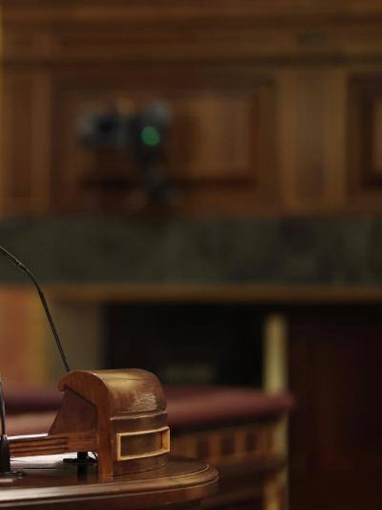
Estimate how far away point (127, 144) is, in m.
17.734
